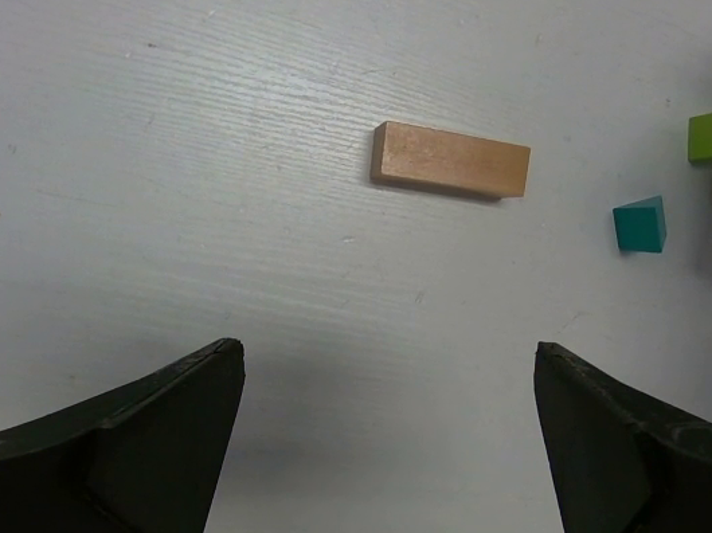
[INFO] est. distance the teal wedge @ (640, 224) to the long tan block @ (450, 161): 12 cm.
[INFO] the teal wedge @ (640, 224) physical width: 3 cm.
